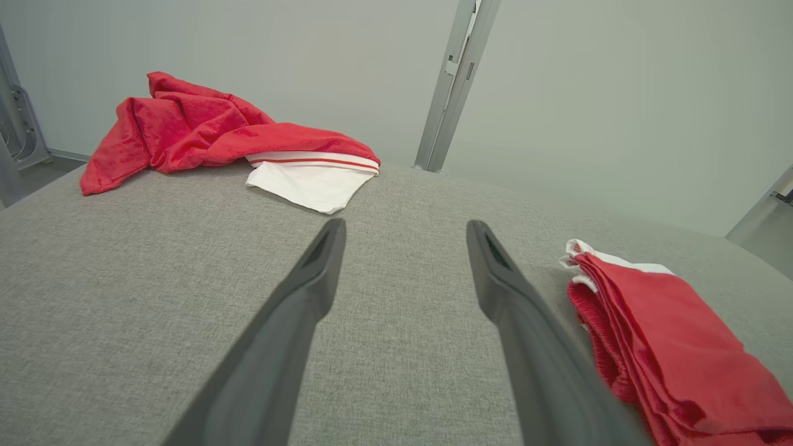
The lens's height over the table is 18.7 cm.
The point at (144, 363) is 0.0 cm above the table.
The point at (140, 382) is 0.0 cm above the table.
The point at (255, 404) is 12.2 cm above the table.
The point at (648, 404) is 2.5 cm above the table.
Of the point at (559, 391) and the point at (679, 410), the point at (679, 410) is lower.
